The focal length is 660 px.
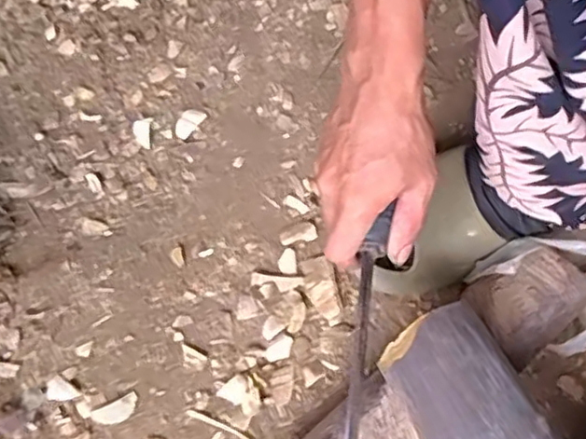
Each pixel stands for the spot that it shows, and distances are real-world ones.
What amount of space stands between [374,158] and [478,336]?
0.128 m

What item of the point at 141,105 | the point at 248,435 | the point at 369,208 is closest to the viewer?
the point at 369,208

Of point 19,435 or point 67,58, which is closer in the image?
point 19,435

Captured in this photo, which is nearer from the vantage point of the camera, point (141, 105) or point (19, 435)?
point (19, 435)

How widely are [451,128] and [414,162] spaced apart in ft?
0.762

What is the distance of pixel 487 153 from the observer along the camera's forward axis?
0.416 m

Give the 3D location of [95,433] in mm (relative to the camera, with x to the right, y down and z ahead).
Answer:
(-142, 157, 510)

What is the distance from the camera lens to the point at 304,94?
636mm

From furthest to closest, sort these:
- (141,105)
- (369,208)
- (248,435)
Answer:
(141,105), (248,435), (369,208)

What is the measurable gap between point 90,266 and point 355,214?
0.260 metres

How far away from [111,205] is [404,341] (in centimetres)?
30.7

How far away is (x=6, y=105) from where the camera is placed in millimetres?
647

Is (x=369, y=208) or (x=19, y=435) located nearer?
(x=369, y=208)

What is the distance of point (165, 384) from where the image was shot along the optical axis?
52.0 cm

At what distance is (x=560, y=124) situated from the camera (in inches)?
14.06

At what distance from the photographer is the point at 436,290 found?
539mm

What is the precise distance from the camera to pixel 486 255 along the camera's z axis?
523mm

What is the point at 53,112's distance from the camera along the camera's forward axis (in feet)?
2.111

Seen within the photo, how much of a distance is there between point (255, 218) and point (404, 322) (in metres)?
0.156

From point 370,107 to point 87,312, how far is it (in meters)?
0.295

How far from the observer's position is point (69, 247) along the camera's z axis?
58.0 centimetres

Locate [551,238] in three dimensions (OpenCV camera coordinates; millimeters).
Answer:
(206, 15, 504)

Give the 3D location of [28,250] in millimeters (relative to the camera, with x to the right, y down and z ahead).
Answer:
(-219, 25, 583)
